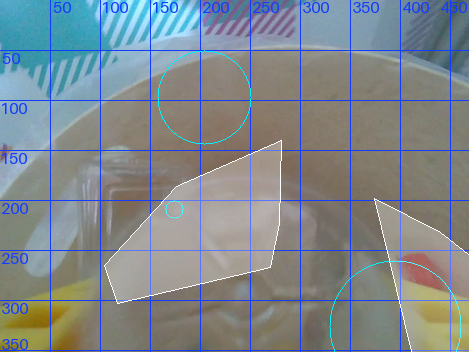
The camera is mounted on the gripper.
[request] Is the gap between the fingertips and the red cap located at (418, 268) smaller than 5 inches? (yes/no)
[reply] No
